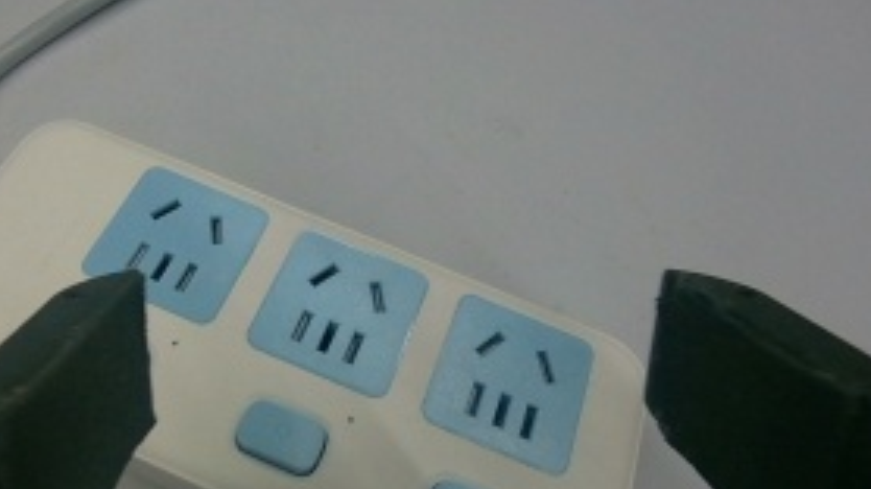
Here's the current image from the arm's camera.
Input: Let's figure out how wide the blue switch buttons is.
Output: That'd be about 0.012 metres.
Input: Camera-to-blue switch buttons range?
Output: About 0.141 metres from the camera.
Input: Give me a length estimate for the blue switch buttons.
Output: 0.018 metres or so.
